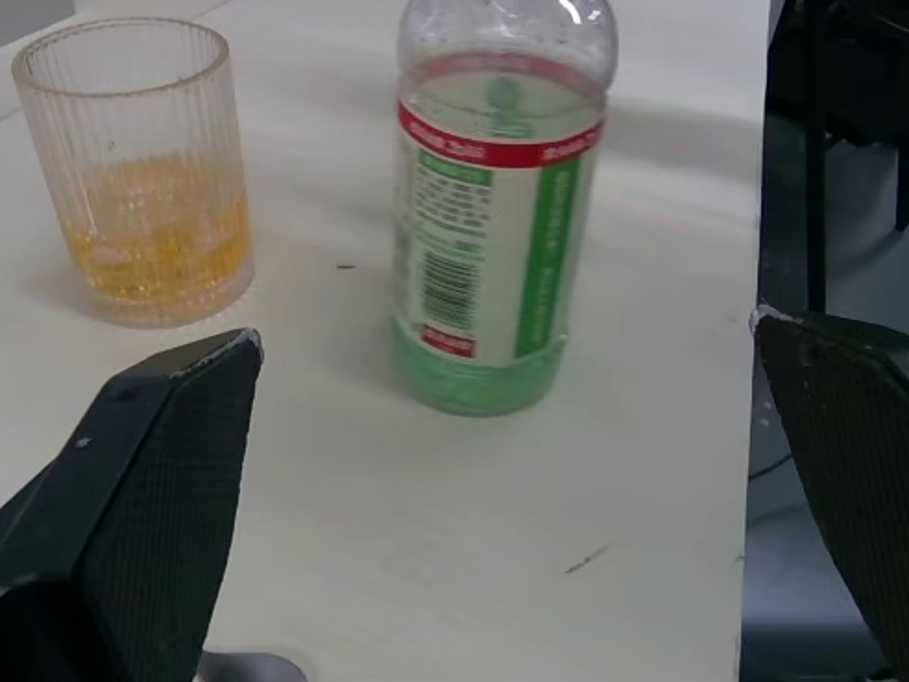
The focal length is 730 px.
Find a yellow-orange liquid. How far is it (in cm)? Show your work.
Position in the image: (165, 243)
Edge pixels: (65, 237), (250, 237)
Size in the image = 250 - 65 = 185 px
Physical size: about 6.4 cm
Depth = focal length * physical size / size in the image = 730 * 6.4 / 185 = 25.3 cm
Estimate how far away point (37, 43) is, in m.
0.242
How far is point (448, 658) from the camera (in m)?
0.182
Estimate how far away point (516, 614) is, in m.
0.192
